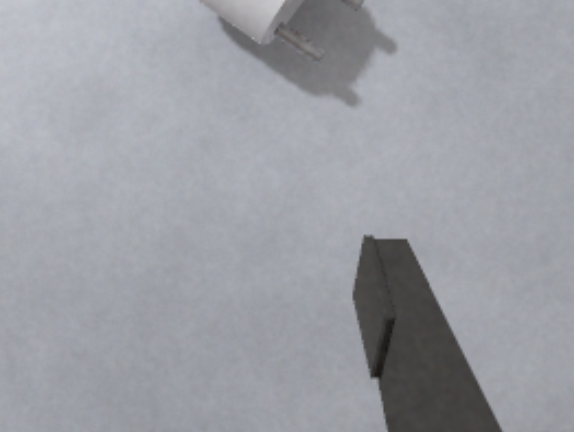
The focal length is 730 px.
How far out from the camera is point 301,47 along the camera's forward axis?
19.8 cm

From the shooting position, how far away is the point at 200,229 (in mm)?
209

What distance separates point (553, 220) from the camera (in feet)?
0.713

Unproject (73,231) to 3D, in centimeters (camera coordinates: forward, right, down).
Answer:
(20.6, -6.2, 0.4)

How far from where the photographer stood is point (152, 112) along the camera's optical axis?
20.9 centimetres

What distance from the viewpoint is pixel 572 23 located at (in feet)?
0.720

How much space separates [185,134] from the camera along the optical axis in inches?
8.25

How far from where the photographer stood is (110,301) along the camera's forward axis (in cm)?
20.7

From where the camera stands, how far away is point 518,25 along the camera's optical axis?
0.218 m

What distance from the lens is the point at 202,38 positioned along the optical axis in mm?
211
